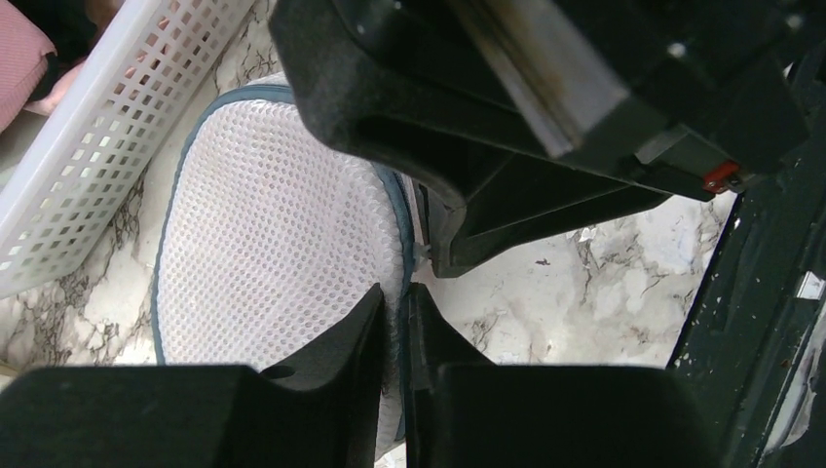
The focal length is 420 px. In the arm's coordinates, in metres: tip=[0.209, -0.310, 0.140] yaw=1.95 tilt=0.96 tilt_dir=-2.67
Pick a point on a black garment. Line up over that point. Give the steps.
Black garment: pixel (78, 31)
Going straight down, the gripper lands at: (428, 282)
Offset right in the picture ≈ -0.216 m
Offset up in the picture ≈ 0.158 m
Picture right, in the arm's axes = (cos(yaw), sin(yaw)) = (cos(1.95), sin(1.95)) = (-0.370, 0.929)
Picture up, in the arm's axes = (-sin(yaw), cos(yaw)) = (-0.929, -0.370)
Move = offset right × picture right + offset up × picture up = -0.216 × (-0.370, 0.929) + 0.158 × (-0.929, -0.370) = (-0.067, -0.259) m
New position = tip + move = (0.209, -0.310) + (-0.067, -0.259) = (0.142, -0.569) m
Length of the move = √((-0.067)² + (-0.259)²) = 0.268 m
Lined up already (within 0.02 m)? 0.268 ≥ 0.02, so no
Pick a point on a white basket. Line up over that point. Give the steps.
White basket: pixel (101, 136)
Going straight down, the gripper lands at: (428, 282)
Offset right in the picture ≈ -0.176 m
Offset up in the picture ≈ 0.083 m
Picture right, in the arm's axes = (cos(yaw), sin(yaw)) = (cos(1.95), sin(1.95)) = (-0.370, 0.929)
Picture up, in the arm's axes = (-sin(yaw), cos(yaw)) = (-0.929, -0.370)
Move = offset right × picture right + offset up × picture up = -0.176 × (-0.370, 0.929) + 0.083 × (-0.929, -0.370) = (-0.012, -0.194) m
New position = tip + move = (0.209, -0.310) + (-0.012, -0.194) = (0.197, -0.504) m
Length of the move = √((-0.012)² + (-0.194)²) = 0.194 m
Lined up already (within 0.02 m)? 0.194 ≥ 0.02, so no
